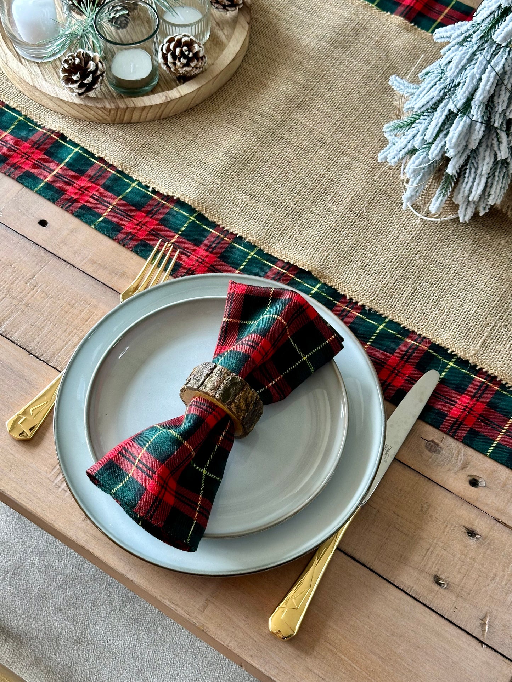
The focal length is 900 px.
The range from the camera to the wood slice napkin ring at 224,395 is 66.8 centimeters.
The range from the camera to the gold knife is 70.8 centimeters.
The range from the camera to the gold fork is 75.4 centimeters.
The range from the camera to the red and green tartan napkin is 65.9 centimeters.
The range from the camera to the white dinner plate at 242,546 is 68.3 centimeters.
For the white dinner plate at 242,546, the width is 25.5 centimeters.
